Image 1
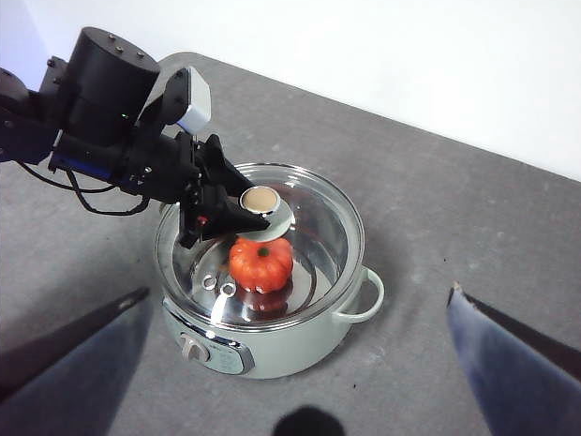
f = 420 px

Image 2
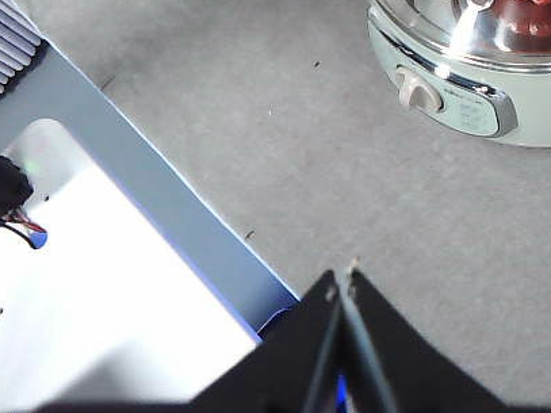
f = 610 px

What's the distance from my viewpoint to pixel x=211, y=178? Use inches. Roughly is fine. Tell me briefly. It's roughly 21 in from the lens.
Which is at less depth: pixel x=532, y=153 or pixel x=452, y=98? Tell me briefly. Looks like pixel x=452, y=98.
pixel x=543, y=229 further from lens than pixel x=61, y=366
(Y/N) N.
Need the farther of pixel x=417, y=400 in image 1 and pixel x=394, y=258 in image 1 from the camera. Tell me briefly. Looks like pixel x=394, y=258 in image 1.
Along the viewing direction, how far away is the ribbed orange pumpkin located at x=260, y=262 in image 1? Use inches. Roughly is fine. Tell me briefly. About 20 in from the camera.
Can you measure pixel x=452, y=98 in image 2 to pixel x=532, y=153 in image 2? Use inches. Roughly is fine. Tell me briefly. I get 4 in.
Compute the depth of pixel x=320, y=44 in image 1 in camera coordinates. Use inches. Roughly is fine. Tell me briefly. Maybe 34 in.
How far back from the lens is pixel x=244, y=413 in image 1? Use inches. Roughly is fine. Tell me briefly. Around 19 in.
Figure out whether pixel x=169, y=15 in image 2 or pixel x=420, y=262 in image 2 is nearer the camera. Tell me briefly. Pixel x=420, y=262 in image 2 is nearer.
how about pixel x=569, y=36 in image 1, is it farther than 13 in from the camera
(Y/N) Y.
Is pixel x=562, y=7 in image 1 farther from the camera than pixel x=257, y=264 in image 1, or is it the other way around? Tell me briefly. Pixel x=562, y=7 in image 1, by depth.
